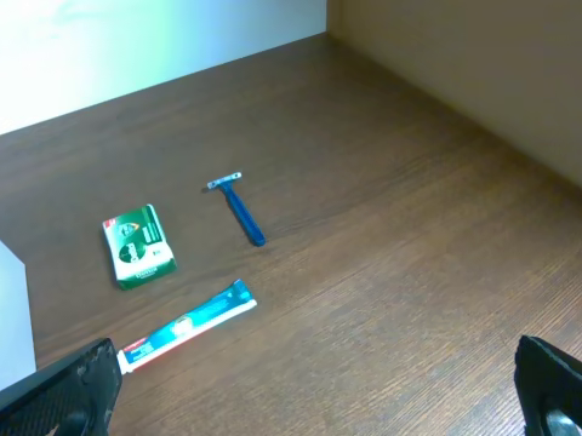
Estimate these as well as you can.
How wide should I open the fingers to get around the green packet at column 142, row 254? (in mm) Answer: About 55 millimetres, judging by the image.
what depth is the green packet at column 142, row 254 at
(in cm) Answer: It's roughly 40.2 centimetres from the lens.
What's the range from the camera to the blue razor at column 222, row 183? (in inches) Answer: Depth: 19.8 inches.
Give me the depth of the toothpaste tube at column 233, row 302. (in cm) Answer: That's 38.4 centimetres.
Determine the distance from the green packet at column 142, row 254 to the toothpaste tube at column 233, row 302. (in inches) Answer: My estimate is 4.3 inches.
